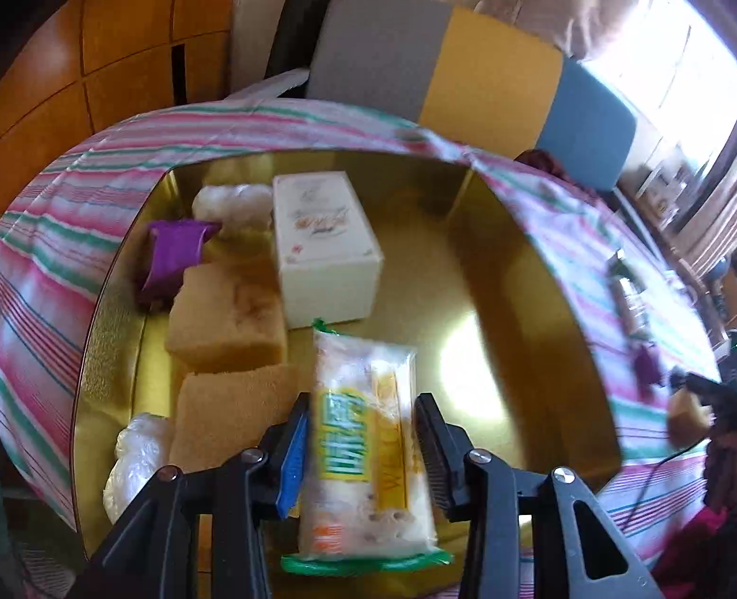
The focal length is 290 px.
the surface at (258, 128) z distance from camera (inches):
13.4
camera-to-gold tin seen at (524, 257) distance (inches):
7.7
